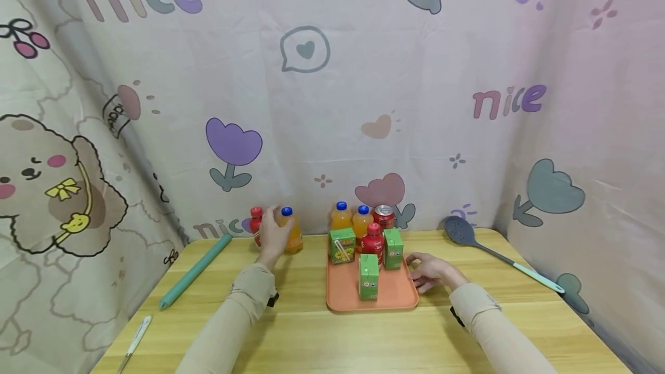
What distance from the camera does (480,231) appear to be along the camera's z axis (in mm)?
790

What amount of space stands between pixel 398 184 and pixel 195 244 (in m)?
0.67

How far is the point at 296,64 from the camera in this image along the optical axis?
1.664 ft

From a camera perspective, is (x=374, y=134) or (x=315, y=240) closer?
(x=374, y=134)

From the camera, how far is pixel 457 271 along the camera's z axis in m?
0.50

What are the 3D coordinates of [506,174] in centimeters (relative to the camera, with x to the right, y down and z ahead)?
(49.0, -3.8, 70.6)

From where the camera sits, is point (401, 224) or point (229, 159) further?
point (401, 224)

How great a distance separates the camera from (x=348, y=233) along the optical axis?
2.094 ft

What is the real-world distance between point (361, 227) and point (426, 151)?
293 millimetres

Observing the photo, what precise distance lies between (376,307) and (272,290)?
245mm

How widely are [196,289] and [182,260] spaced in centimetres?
15.9

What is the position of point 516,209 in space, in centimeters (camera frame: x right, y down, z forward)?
(51.9, 7.7, 70.3)

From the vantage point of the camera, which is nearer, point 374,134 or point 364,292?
point 364,292

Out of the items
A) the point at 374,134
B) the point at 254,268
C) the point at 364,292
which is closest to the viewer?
the point at 254,268

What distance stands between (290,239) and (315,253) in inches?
3.62

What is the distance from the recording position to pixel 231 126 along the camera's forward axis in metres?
0.59

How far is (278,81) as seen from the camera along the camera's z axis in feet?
1.76

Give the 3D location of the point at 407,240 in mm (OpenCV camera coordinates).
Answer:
(223, 195, 781)

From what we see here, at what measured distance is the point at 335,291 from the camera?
596mm

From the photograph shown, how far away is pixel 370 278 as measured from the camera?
20.63 inches

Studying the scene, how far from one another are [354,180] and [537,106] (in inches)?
20.05

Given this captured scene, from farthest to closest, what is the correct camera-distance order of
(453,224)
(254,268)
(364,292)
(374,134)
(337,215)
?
(453,224), (337,215), (374,134), (364,292), (254,268)

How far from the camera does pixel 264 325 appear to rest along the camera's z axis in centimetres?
53.0
